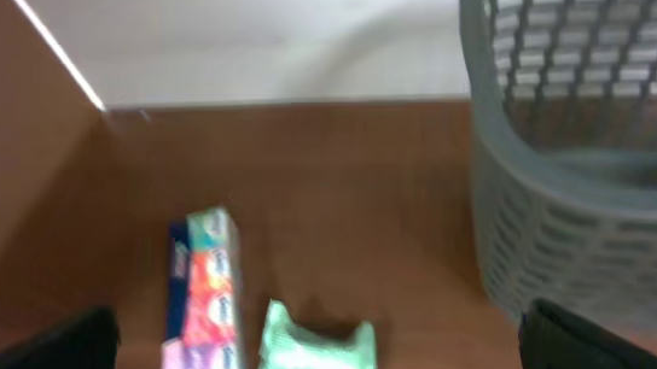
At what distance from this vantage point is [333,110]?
66.5cm

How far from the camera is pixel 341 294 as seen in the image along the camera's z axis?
459 millimetres

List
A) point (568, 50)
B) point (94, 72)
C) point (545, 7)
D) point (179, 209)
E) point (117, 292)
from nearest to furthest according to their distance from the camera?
1. point (545, 7)
2. point (568, 50)
3. point (117, 292)
4. point (179, 209)
5. point (94, 72)

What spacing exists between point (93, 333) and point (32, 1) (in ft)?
2.386

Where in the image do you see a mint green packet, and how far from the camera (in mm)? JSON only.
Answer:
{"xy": [315, 353], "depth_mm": 371}

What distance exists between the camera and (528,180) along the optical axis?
19.4 centimetres

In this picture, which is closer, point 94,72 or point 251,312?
point 251,312

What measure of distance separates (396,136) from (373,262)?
0.712 feet

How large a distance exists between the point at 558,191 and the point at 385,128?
1.452 ft

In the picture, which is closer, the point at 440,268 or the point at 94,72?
the point at 440,268

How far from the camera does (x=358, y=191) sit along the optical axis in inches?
21.70

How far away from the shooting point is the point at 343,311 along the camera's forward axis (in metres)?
0.445

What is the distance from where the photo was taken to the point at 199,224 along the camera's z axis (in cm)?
47.9

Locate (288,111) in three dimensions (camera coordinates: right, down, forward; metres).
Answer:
(-0.070, -0.127, 0.683)

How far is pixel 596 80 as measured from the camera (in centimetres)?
41.8

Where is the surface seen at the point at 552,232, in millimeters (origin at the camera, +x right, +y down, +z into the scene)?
(135, 29, 233)

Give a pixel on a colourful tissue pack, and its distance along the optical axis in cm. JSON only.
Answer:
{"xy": [199, 305], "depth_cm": 41.5}

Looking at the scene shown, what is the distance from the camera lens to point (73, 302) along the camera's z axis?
502 mm

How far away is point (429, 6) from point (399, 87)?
0.457 feet
